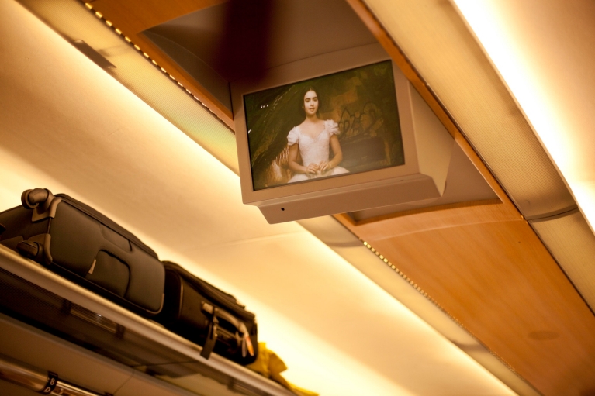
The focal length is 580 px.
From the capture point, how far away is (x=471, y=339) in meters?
4.25

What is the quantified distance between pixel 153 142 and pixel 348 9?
1.15 metres

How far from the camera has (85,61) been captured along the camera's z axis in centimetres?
208

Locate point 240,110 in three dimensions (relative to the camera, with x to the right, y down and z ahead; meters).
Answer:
(-0.18, -0.29, 1.89)

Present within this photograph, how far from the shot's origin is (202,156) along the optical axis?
2631 mm

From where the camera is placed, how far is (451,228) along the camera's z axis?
9.18ft

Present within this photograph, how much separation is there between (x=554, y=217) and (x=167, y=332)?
69.5 inches

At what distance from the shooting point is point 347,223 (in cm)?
278

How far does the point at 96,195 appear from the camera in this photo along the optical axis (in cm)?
293

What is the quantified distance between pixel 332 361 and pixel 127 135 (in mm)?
3219

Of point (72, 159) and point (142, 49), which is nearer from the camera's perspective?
point (142, 49)

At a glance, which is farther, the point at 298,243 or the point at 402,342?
the point at 402,342

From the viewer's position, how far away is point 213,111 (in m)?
2.04

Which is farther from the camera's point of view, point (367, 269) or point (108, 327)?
point (367, 269)

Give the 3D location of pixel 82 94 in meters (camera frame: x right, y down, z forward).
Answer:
(-0.83, -0.40, 2.23)

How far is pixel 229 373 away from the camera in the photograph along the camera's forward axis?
2.80m

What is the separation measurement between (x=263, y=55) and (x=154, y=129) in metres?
0.80

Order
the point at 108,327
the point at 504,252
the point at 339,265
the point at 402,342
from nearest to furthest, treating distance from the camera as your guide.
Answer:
the point at 108,327 → the point at 504,252 → the point at 339,265 → the point at 402,342

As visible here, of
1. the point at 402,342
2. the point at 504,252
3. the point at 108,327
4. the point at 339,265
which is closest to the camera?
the point at 108,327

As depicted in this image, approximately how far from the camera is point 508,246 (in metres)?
2.92

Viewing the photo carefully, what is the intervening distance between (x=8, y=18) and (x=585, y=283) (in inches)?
122

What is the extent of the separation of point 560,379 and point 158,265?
391 cm

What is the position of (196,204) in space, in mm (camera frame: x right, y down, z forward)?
(-521, 36, 2994)
